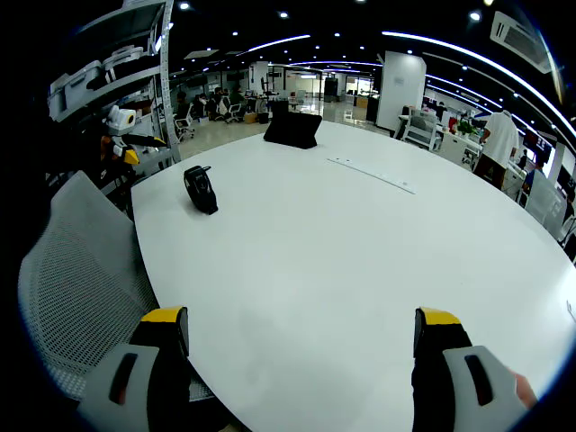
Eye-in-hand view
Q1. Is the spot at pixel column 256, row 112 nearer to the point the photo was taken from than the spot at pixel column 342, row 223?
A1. no

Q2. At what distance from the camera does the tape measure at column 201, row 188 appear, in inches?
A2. about 13.9 in

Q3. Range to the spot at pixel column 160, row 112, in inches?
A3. about 43.7 in

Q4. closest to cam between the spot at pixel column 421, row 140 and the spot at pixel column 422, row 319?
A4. the spot at pixel column 422, row 319

